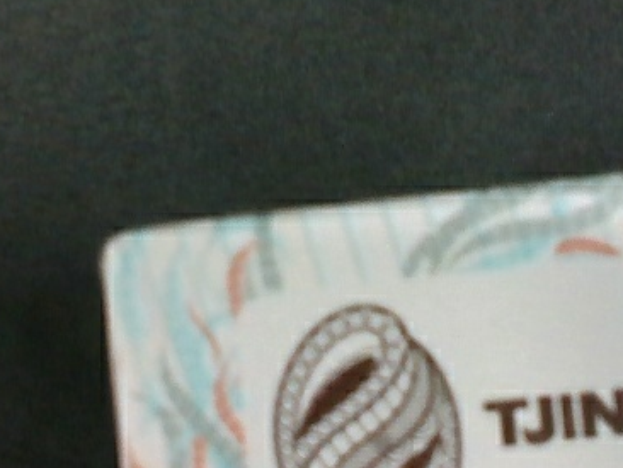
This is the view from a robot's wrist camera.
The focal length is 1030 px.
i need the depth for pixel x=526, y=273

7.8cm

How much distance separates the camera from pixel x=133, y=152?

17.5cm

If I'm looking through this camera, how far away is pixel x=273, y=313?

7.8cm

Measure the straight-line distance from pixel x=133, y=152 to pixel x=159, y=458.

10.5cm

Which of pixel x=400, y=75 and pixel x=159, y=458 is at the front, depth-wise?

pixel x=159, y=458

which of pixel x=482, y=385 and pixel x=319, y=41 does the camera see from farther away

pixel x=319, y=41

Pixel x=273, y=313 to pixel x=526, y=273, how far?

1.9cm

